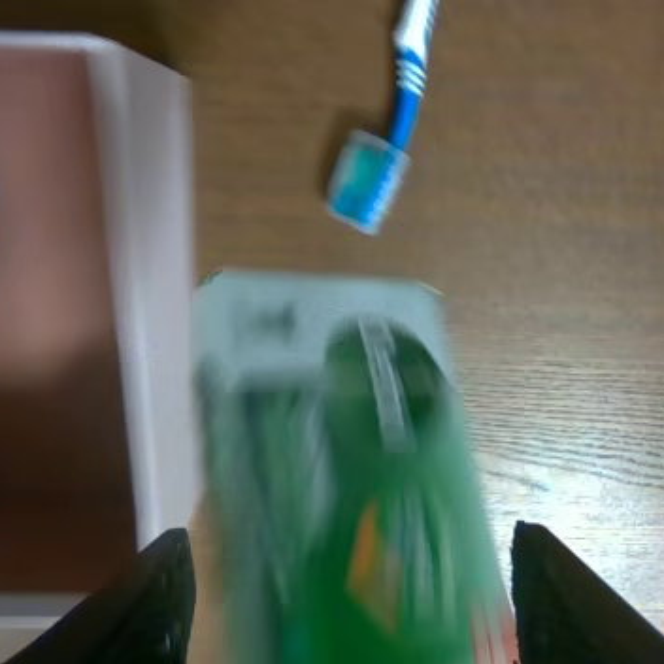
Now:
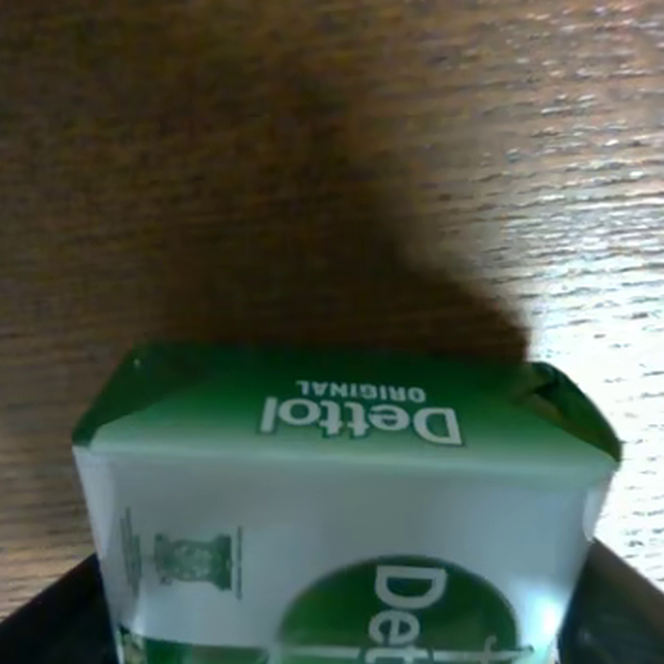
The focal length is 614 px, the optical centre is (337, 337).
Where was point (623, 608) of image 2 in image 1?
on the gripper
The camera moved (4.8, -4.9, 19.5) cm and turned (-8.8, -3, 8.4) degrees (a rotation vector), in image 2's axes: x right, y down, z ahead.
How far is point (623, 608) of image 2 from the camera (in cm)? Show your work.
Same point in image 1: it moves with the camera, so can't triangulate
Estimated depth ≈ 7.0 cm
